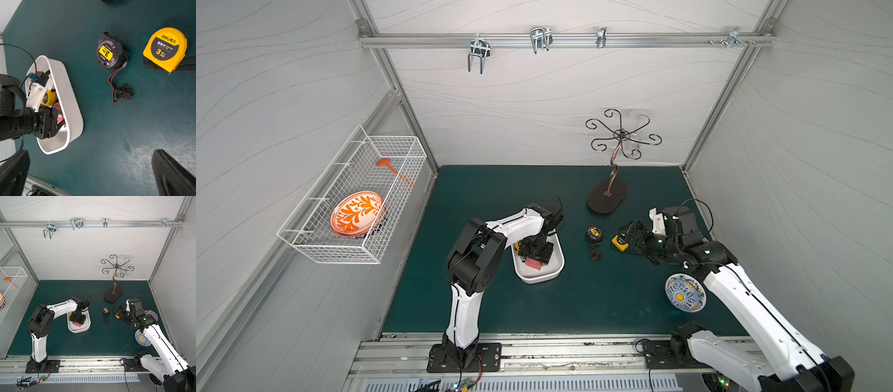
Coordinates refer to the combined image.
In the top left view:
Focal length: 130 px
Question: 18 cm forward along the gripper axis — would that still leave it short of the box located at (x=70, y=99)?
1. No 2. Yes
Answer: 2. Yes

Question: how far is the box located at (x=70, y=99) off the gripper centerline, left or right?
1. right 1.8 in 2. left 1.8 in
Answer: 2. left 1.8 in

